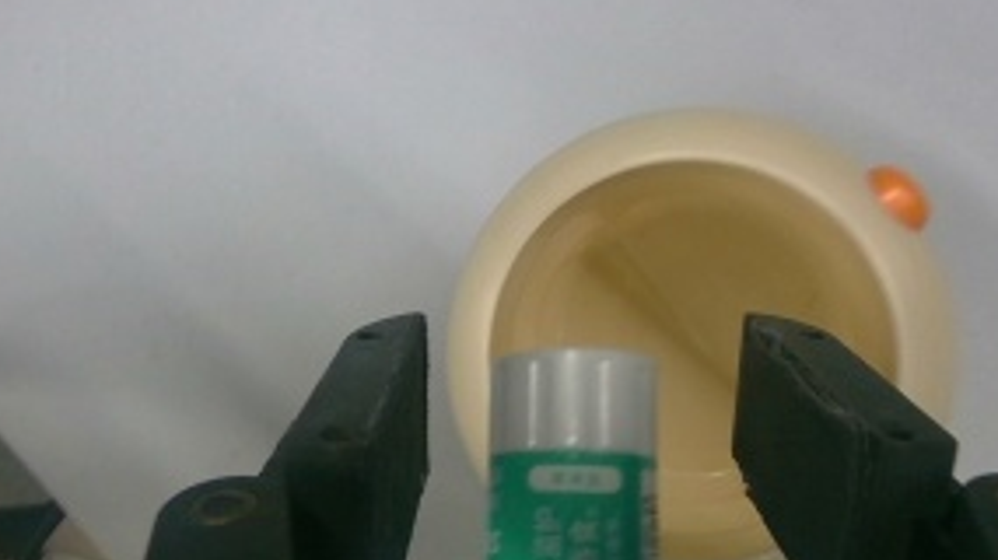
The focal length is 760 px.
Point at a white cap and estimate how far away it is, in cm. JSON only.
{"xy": [572, 393], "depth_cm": 8.9}
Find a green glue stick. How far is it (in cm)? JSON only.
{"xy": [572, 519], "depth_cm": 8.6}
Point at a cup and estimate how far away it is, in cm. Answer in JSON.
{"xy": [656, 222], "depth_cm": 24.2}
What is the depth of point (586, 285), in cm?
24.8
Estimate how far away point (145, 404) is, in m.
0.29
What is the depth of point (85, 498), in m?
0.30
